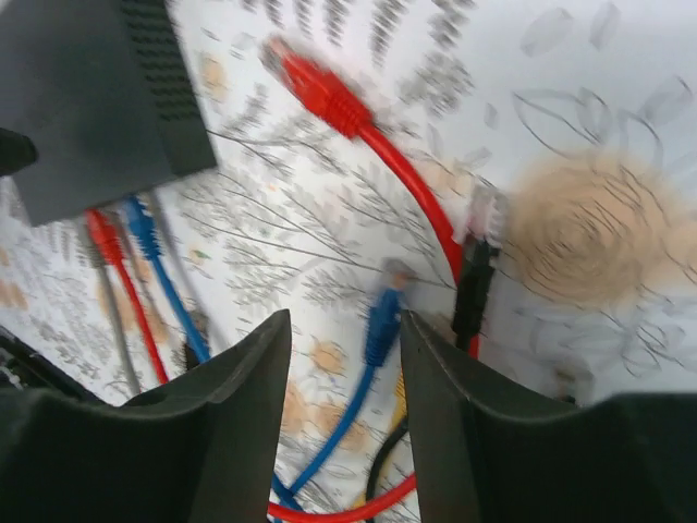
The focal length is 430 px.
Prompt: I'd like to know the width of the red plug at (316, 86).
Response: 14 millimeters.

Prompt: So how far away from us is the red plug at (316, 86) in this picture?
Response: 138 millimeters.

